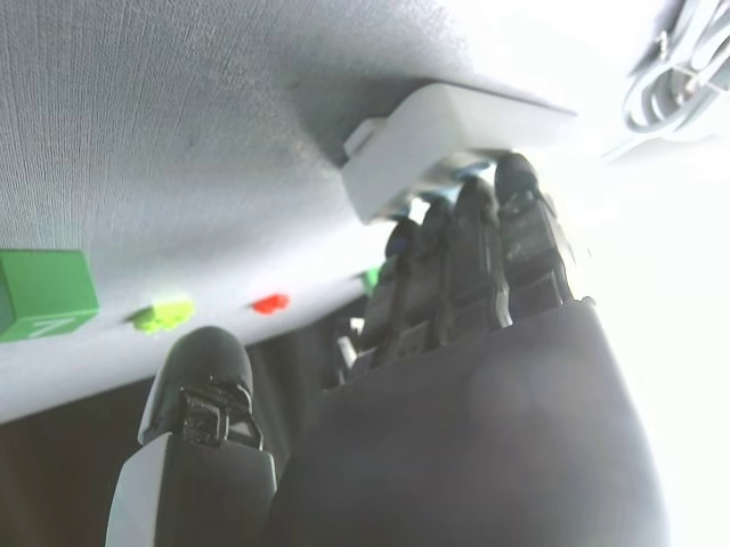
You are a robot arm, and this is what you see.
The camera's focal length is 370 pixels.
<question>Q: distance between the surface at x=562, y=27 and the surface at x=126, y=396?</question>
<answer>75.2 centimeters.</answer>
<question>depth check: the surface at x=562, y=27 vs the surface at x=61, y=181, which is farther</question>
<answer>The surface at x=562, y=27.</answer>
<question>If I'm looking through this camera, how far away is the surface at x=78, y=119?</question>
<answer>10.5 centimeters.</answer>
